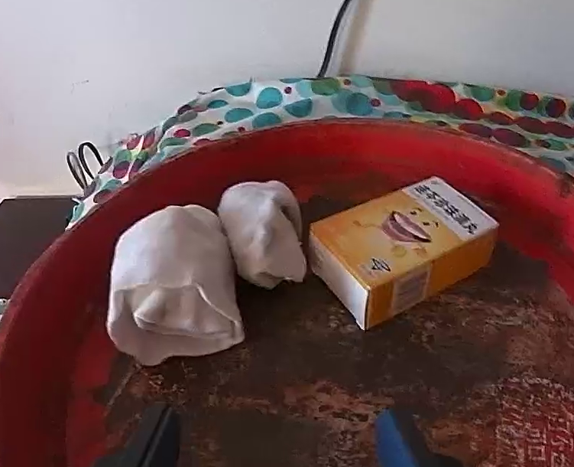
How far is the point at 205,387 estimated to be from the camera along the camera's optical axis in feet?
0.64

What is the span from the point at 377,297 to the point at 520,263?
10.1 cm

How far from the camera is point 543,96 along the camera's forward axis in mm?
379

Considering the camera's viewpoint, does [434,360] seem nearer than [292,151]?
Yes

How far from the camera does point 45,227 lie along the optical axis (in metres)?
0.55

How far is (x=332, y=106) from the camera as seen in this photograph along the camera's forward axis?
1.264 feet

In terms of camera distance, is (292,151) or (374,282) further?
(292,151)

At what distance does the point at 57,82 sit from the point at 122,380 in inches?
16.79

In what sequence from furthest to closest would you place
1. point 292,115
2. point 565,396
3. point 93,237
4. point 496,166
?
point 292,115, point 496,166, point 93,237, point 565,396

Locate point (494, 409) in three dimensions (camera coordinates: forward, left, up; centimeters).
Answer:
(17.6, -9.0, -7.3)

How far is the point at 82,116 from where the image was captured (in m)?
0.51

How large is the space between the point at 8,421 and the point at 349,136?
0.828 feet

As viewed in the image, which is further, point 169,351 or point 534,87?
point 534,87

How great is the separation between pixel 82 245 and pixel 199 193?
3.17 inches

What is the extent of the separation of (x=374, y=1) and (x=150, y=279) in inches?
13.03

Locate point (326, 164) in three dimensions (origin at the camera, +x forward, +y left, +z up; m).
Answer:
(0.309, -0.026, 0.046)

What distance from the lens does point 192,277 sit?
0.18 metres

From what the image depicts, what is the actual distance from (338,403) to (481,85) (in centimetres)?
34.8

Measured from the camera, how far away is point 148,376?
201 mm

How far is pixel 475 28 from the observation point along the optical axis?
375mm

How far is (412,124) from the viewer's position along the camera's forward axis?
0.958ft

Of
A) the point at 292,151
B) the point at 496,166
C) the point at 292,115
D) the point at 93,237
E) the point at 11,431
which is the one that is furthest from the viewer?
the point at 292,115

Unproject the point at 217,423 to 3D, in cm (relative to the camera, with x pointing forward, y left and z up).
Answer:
(18.1, 2.9, -7.8)
